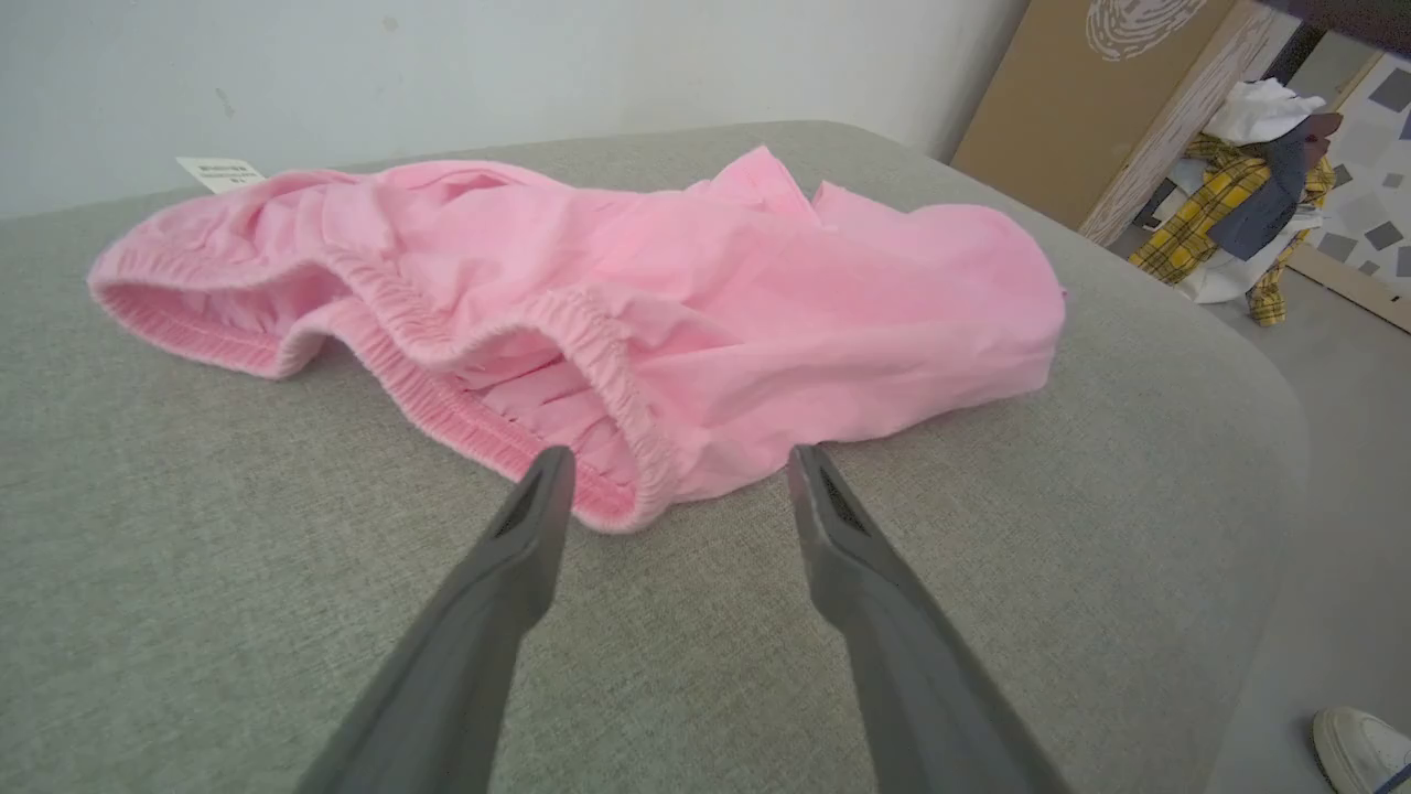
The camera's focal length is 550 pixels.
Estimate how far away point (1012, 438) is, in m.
0.231
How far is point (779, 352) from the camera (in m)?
0.166
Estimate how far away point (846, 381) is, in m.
0.180
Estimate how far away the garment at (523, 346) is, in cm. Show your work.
True size ≈ 29.7 cm
Opposite edges: (196, 359), (1061, 326)
Apparent size = √((1061 - 196)² + (359 - 326)²) = 866 px
Distance from the camera = focal length × true size / apparent size = 550 × 29.7 / 866 = 18.9 cm
